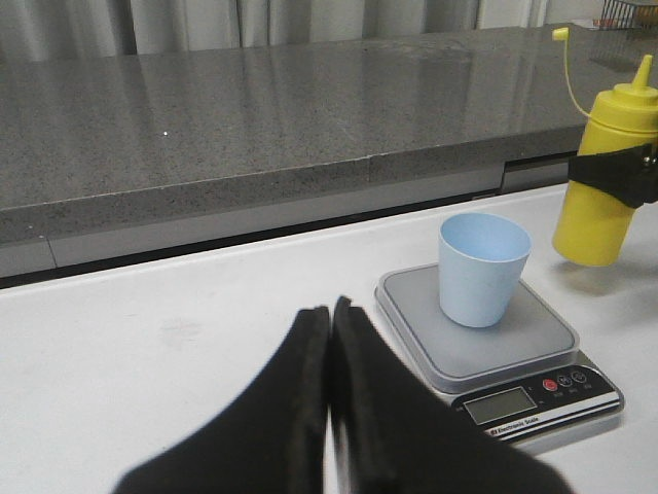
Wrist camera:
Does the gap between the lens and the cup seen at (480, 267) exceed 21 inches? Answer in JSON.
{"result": false}
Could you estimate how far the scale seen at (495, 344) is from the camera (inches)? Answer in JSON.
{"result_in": 17.2}
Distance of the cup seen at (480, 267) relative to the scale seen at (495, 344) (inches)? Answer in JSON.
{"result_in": 3.0}
